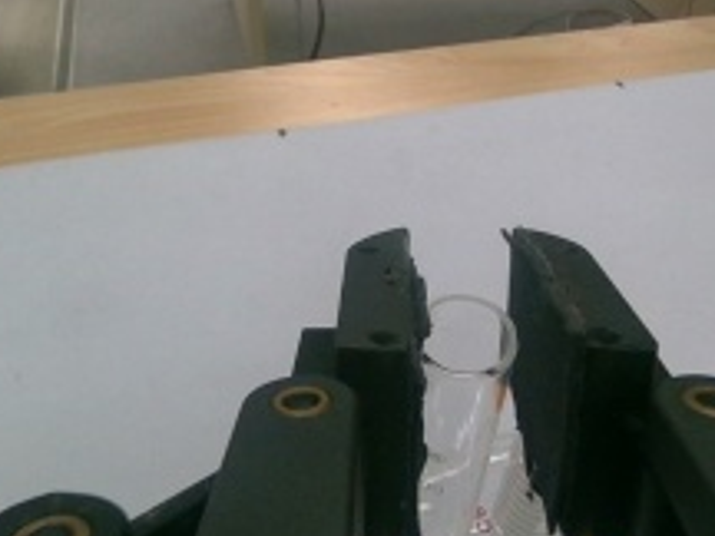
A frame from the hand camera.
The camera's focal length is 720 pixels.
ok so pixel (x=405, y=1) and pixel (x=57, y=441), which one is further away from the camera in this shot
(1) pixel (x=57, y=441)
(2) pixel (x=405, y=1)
(2)
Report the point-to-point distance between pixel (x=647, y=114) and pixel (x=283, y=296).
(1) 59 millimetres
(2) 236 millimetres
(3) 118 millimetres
(2)
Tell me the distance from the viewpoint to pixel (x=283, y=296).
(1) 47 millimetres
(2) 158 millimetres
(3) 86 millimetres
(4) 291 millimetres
(4)
